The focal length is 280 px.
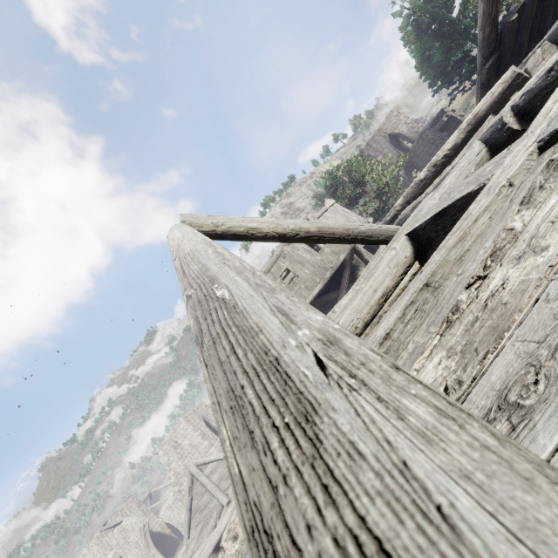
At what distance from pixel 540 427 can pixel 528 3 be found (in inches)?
460

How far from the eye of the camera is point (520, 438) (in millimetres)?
833

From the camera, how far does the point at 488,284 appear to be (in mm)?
1542

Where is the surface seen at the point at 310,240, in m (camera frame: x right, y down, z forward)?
(0.63, -0.77, 5.56)

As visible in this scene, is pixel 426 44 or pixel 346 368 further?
pixel 426 44

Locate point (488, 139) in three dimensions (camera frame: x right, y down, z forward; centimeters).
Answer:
(325, -217, 432)

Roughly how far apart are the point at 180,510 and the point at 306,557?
50871mm

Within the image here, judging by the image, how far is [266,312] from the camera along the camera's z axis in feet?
2.48

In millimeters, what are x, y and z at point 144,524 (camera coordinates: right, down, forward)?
(-13043, 23765, 27016)

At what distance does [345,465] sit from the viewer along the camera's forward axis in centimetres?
34

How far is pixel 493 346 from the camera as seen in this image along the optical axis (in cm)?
118

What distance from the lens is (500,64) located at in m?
7.87

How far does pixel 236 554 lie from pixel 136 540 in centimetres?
3452

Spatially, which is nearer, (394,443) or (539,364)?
(394,443)

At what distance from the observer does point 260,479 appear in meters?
0.41

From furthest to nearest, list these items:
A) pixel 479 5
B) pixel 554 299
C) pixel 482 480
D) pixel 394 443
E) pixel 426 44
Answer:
pixel 426 44, pixel 479 5, pixel 554 299, pixel 394 443, pixel 482 480

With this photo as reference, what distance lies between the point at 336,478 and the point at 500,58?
1150cm

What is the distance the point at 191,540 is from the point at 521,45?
30811 mm

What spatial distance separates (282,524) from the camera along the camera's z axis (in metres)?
0.34

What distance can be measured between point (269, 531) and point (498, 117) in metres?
5.60

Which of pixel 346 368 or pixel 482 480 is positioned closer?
pixel 482 480

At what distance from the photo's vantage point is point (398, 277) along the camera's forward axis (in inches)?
169

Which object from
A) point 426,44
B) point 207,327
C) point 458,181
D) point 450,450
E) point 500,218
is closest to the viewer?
point 450,450
